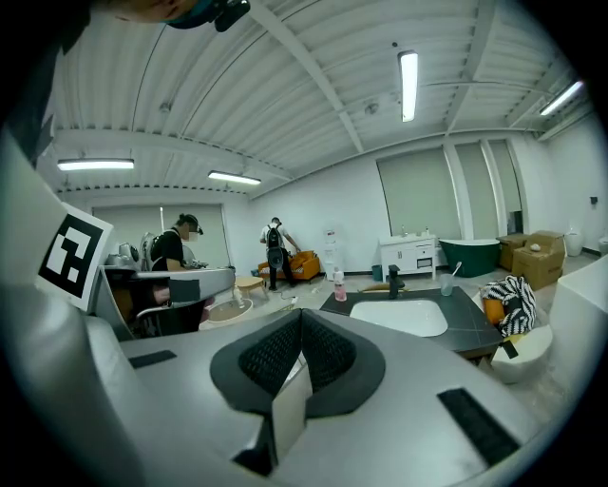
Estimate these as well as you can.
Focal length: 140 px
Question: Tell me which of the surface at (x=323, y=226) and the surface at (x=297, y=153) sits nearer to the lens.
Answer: The surface at (x=297, y=153).

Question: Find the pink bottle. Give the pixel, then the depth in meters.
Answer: (x=338, y=283), 0.78 m

